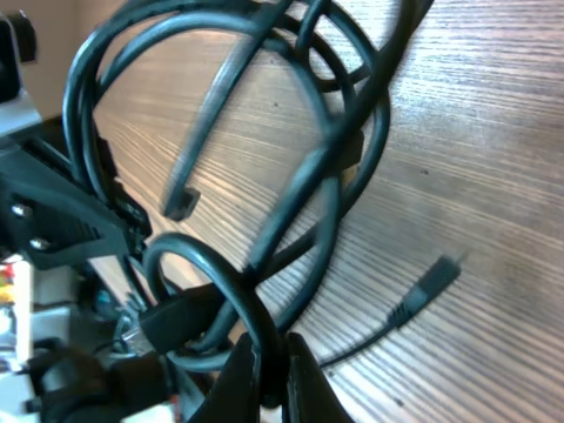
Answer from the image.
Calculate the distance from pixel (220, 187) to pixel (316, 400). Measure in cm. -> 34.5
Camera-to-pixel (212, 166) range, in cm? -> 40.3
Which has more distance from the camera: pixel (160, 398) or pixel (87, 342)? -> pixel (87, 342)
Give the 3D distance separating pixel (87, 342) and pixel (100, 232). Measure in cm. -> 232.1
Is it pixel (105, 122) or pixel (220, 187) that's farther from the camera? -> pixel (105, 122)
